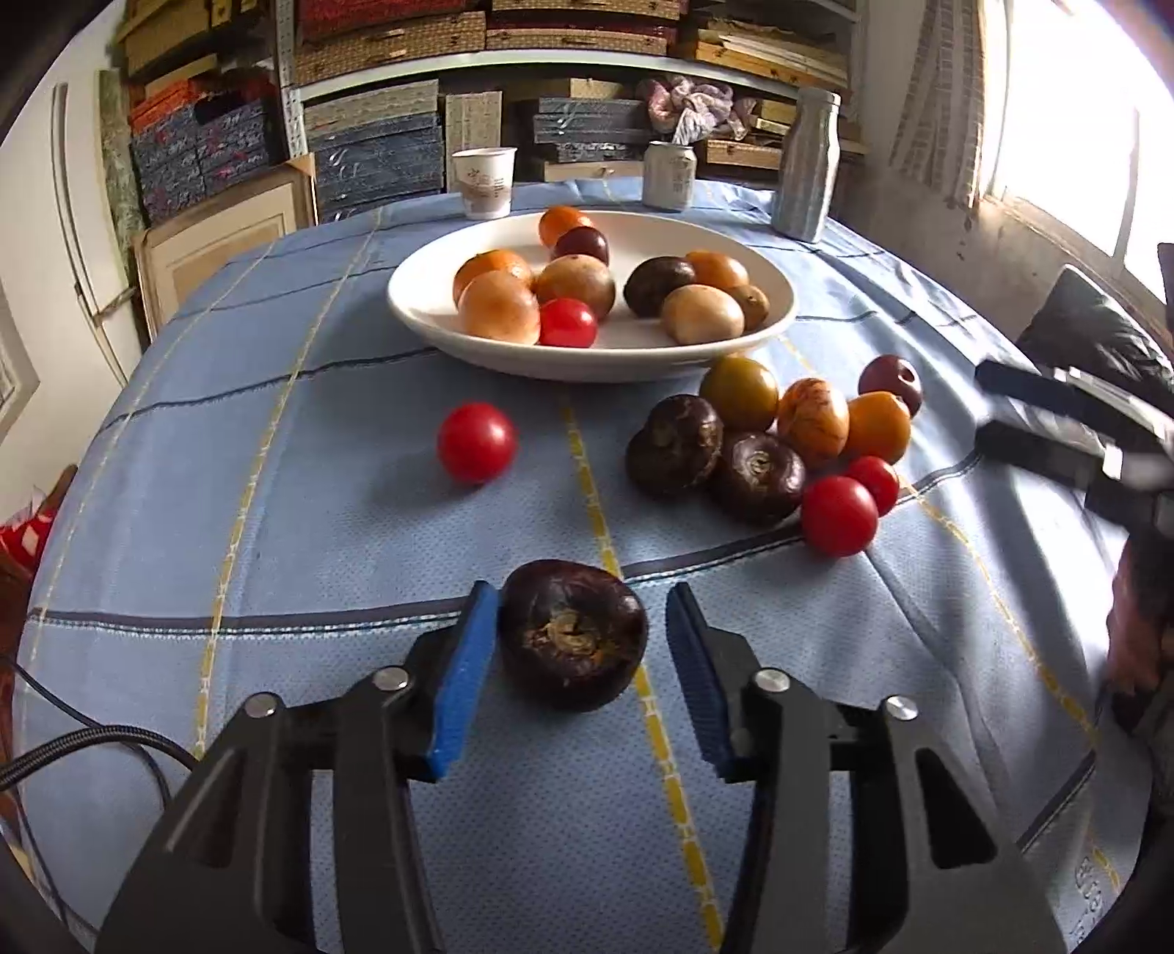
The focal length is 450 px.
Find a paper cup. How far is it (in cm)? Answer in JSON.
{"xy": [483, 181], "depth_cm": 41.2}
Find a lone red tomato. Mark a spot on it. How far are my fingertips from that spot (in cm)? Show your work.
Where the fingertips would meet: at (579, 601), depth: about 13.1 cm
Lone red tomato: at (478, 442), depth: about 16.1 cm
Ahead = object depth - fingertip depth = 16.1 - 13.1 = 3.0 cm
Right of the fingertips: about -3.7 cm
Down from the fingertips: about -5.0 cm
Total distance = sqrt(ahead^2 + right^2 + down^2) = sqrt(3.0^2 + (-3.7)^2 + (-5.0)^2) = 6.9 cm
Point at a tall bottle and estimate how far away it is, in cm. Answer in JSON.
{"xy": [805, 166], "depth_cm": 39.3}
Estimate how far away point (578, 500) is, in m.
0.18
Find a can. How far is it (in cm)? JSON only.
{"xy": [668, 175], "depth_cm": 45.2}
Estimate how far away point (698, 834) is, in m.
0.09
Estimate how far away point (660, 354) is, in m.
0.18
